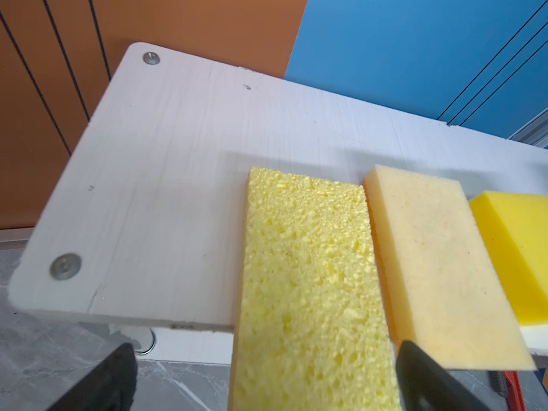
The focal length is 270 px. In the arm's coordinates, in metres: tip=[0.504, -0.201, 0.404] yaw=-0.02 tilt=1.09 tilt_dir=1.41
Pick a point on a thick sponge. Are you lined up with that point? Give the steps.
Thick sponge: pixel (440, 269)
Going straight down, the gripper lands at: (254, 364)
Offset right in the image ≈ 0.113 m
Offset up in the image ≈ 0.049 m
Image right, in the arm's axes = (cos(yaw), sin(yaw)) = (cos(-0.02), sin(-0.02)) = (1.000, -0.020)
Image up, in the arm's axes = (-sin(yaw), cos(yaw)) = (0.020, 1.000)
Move = offset right × image right + offset up × image up = 0.113 × (1.000, -0.020) + 0.049 × (0.020, 1.000) = (0.114, 0.047) m
New position = tip + move = (0.504, -0.201) + (0.114, 0.047) = (0.618, -0.154) m
Distance to move = √(0.114² + 0.047²) = 0.123 m
Lined up (within 0.02 m)? 0.123 ≥ 0.02, so no
